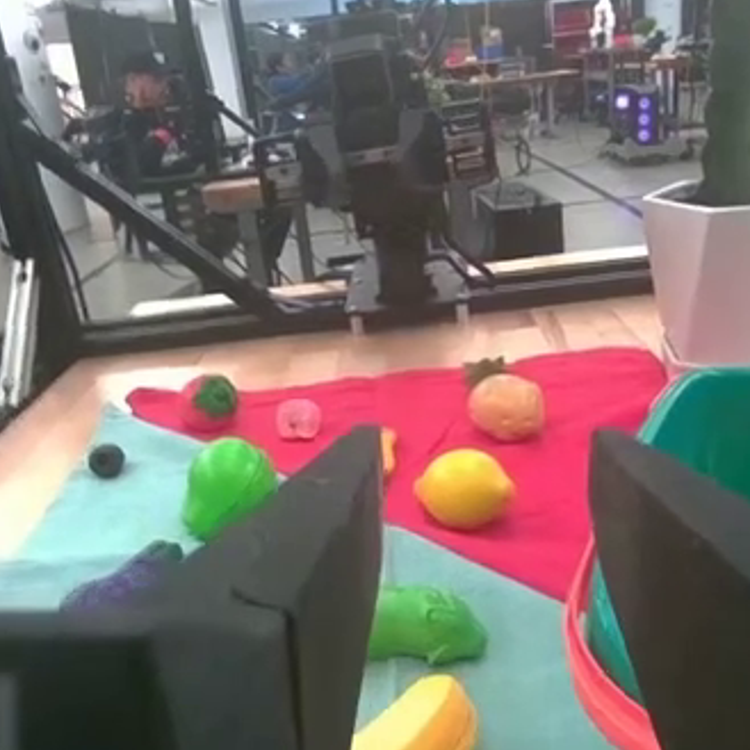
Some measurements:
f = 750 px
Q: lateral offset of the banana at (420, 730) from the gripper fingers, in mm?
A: Left by 13 mm
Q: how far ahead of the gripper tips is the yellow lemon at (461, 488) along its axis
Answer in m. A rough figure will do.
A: Roughly 0.26 m
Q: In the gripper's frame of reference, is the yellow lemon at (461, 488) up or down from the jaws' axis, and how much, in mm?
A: Down by 155 mm
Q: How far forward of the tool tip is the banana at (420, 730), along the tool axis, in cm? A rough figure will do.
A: Roughly 10 cm
